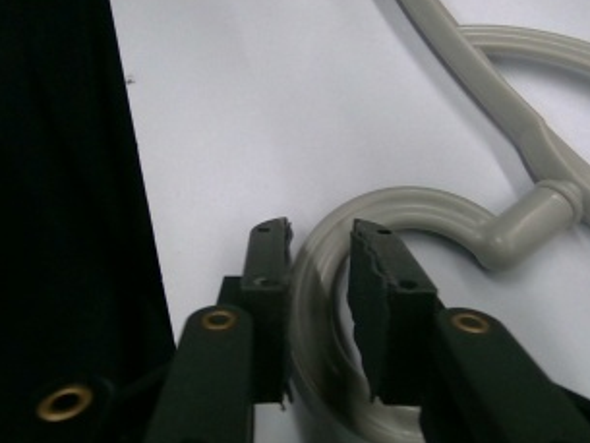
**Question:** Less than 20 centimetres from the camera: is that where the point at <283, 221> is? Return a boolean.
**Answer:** True

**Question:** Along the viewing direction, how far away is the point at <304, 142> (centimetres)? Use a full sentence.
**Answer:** In camera coordinates, the point at <304, 142> has a depth of 13.2 centimetres.

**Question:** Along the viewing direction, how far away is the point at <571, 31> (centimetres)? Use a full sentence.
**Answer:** Looking through the camera, the point at <571, 31> is about 15.2 centimetres away.

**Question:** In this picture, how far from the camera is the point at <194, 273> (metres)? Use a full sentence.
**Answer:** In this image, the depth of the point at <194, 273> is roughly 0.113 metres.

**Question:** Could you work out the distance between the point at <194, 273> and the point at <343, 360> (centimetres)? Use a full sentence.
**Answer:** Going straight from the point at <194, 273> to the point at <343, 360> covers 4.7 centimetres.

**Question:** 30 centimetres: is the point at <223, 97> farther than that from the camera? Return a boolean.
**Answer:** False

